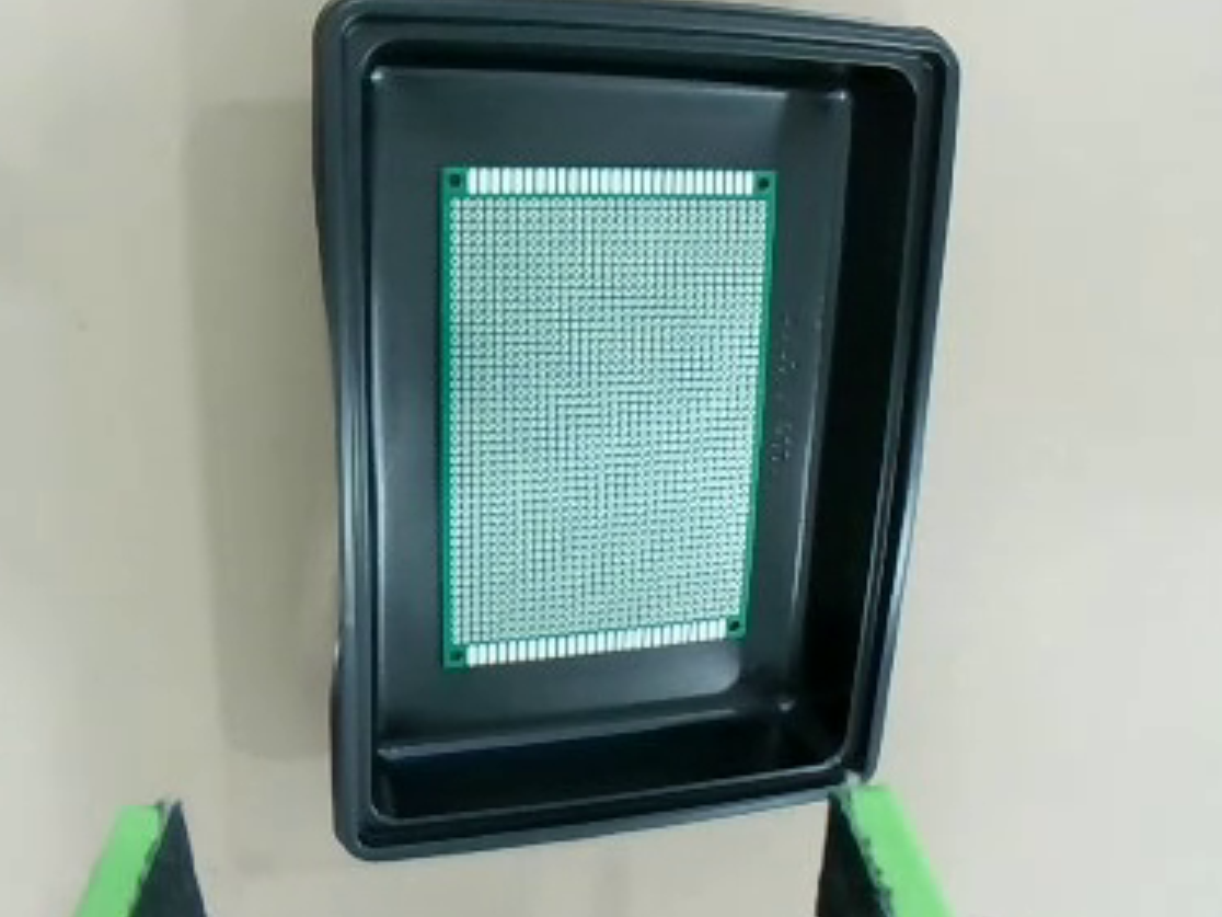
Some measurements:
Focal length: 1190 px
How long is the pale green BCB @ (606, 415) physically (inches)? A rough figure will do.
5 inches.

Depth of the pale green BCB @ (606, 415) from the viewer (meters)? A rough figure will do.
It's 0.27 meters away.

